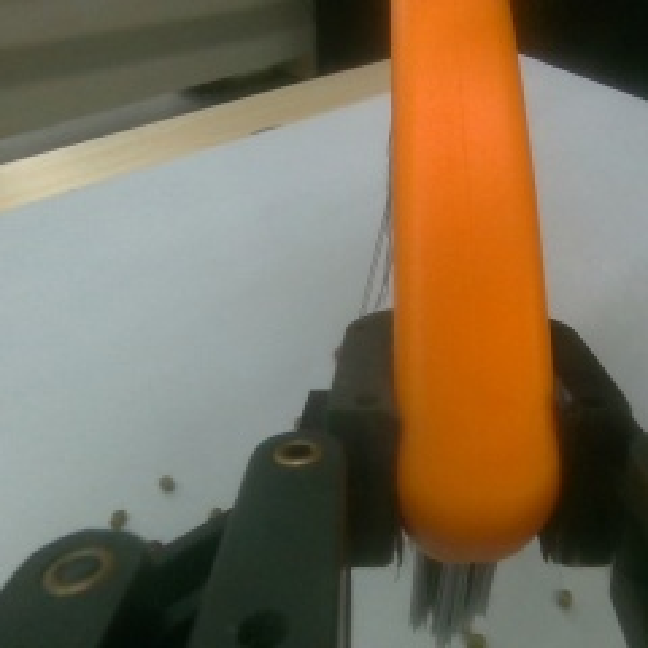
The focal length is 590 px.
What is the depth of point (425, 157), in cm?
9.2
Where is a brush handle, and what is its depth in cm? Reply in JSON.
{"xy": [476, 465], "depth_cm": 7.6}
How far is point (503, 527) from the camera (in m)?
0.075
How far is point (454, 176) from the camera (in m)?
0.091
